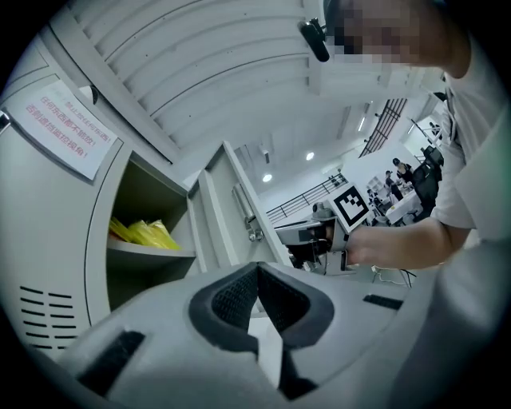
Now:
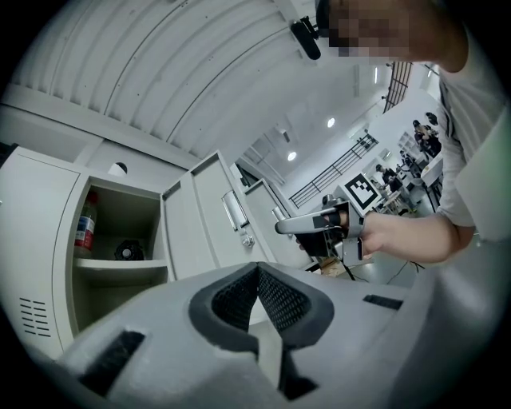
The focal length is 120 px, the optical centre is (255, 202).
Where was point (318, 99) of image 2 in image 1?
[305, 132]
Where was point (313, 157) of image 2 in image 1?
[286, 184]
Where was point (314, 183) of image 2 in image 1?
[282, 207]
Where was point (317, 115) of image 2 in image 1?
[299, 146]
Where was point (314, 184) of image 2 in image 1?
[282, 208]
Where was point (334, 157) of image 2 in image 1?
[304, 188]
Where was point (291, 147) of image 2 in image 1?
[269, 169]
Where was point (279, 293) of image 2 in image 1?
on the gripper
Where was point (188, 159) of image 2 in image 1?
[166, 143]
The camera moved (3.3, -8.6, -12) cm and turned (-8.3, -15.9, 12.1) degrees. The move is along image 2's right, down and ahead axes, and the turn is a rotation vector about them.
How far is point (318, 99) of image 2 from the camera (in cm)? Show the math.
Same point in image 1: (305, 132)
Lens distortion: too large to triangulate
Depth by eye ≈ 357.1 cm
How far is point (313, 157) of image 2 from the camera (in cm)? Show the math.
Same point in image 1: (286, 184)
Lens distortion: small
With the camera's turn undone = (286, 184) rotated by (8.3, 15.9, -12.1) degrees = (320, 151)
Disparity in x = 320 - 313 = 7 px, too small to triangulate
Depth by eye ≈ 598.8 cm
